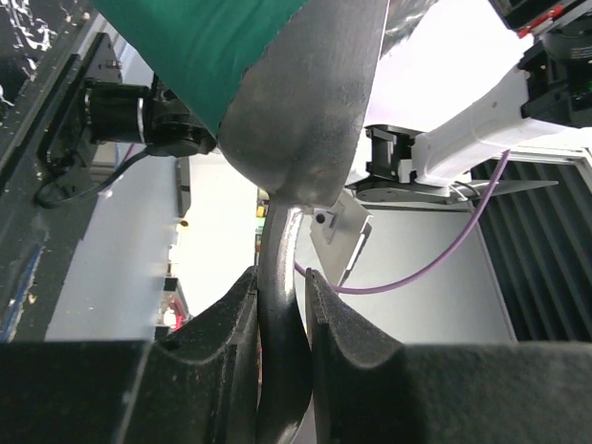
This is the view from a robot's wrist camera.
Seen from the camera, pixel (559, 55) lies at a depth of 26.8 centimetres.
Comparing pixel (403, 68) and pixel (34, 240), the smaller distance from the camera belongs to pixel (34, 240).
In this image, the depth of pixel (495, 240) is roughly 314.1 centimetres.
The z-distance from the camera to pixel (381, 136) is 49.1 centimetres.
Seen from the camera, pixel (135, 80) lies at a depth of 54.6 centimetres.
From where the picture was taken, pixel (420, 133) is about 50.2 centimetres away.
